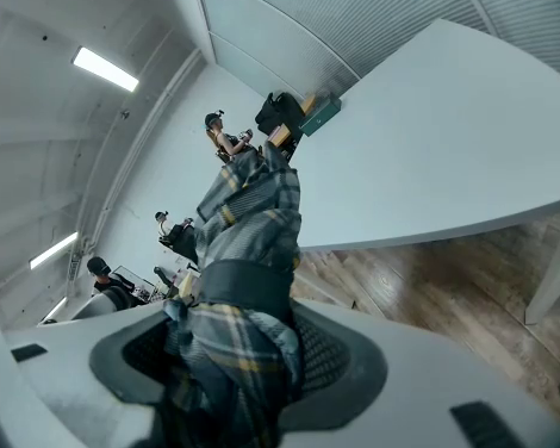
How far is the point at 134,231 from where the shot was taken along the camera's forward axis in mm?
3213

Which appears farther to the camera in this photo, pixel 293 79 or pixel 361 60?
pixel 293 79

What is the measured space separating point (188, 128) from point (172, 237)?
2055mm

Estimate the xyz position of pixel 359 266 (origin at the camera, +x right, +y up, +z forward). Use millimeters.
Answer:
(515, -275, 1168)

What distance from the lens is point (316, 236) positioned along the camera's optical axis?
449 millimetres

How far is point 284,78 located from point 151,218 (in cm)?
358.2

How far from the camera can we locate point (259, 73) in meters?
2.023

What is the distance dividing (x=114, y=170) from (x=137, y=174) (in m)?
0.547

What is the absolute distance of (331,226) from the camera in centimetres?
42.4

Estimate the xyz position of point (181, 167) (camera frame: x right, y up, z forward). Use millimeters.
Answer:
(-1862, 1078, 2997)

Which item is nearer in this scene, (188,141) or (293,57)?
(293,57)

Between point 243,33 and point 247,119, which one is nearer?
point 243,33

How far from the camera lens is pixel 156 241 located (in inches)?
133.89

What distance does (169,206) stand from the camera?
10.532 feet

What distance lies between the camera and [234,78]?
101.99 inches

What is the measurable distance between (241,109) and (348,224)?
332.5cm

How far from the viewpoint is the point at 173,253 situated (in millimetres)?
3584
